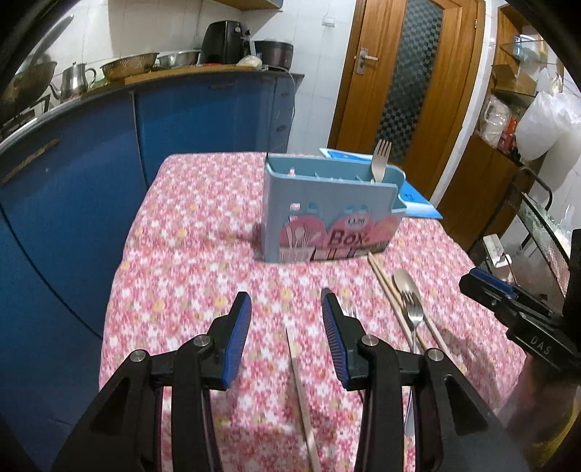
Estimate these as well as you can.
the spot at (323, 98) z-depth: 1286 millimetres
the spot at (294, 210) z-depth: 228 millimetres
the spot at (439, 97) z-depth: 958 millimetres
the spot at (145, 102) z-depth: 381 millimetres
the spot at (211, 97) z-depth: 607 millimetres
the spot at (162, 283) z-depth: 220 millimetres
